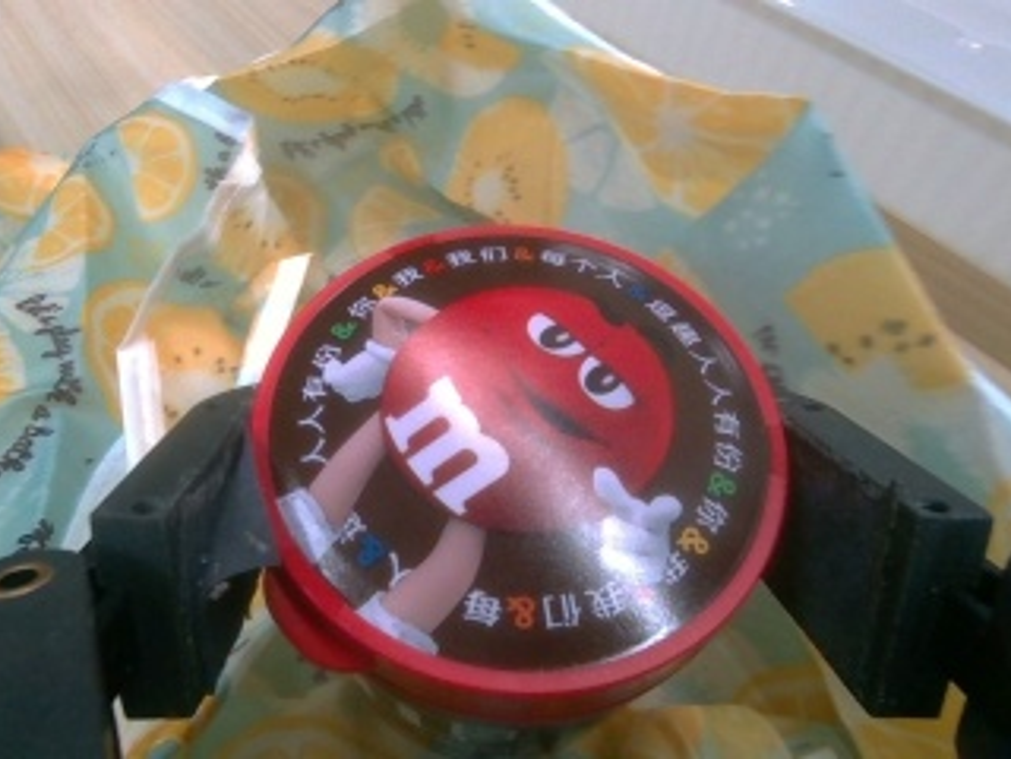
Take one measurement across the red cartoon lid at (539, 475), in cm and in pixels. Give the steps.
True span ≈ 6.0 cm
Endpoints: (260, 475), (785, 475)
Apparent span = 785 - 260 = 525 px
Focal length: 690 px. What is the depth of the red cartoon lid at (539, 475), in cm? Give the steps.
Depth = focal length · true span / apparent span = 690 · 6.0 / 525 = 7.9 cm
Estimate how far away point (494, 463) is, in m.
0.078
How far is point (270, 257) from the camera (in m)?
0.167
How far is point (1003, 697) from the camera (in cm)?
6.1
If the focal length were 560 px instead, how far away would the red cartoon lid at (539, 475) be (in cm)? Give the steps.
Depth = focal length · true span / apparent span = 560 · 6.0 / 525 = 6.4 cm
